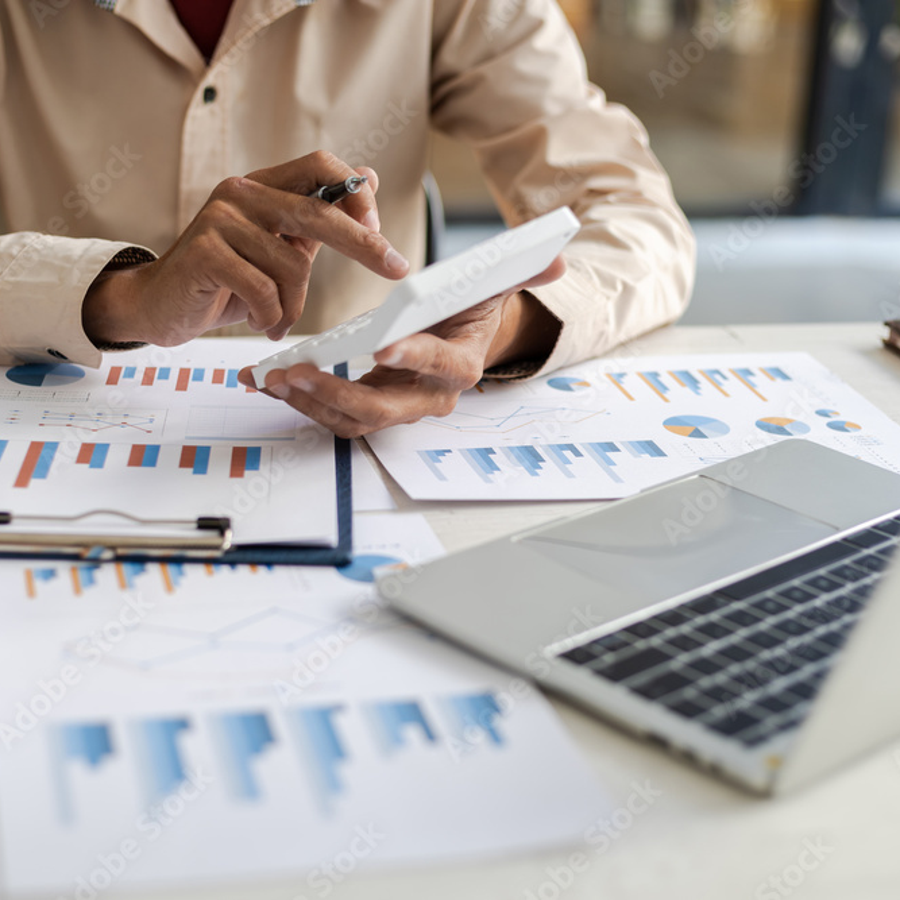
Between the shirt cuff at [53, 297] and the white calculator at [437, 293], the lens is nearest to the white calculator.
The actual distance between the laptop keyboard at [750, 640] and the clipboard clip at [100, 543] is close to 28 cm.
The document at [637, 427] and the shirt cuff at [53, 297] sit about 33 cm from each other.
